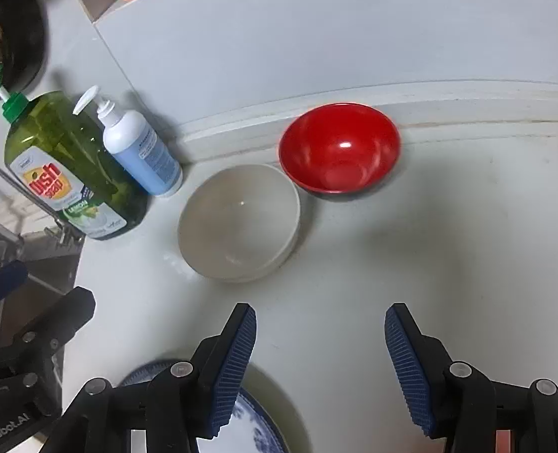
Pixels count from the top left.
Find the red bowl. Give the pixel, then the depth in cm.
339,156, 33.9 cm
Give the depth of the spot at 71,357 relative to the camera.
33.4 cm
What's the as-the-crow-flies distance from the spot at 196,50 to the spot at 532,297?
43.2 cm
Give the pixel coordinates of a white bowl.
239,222
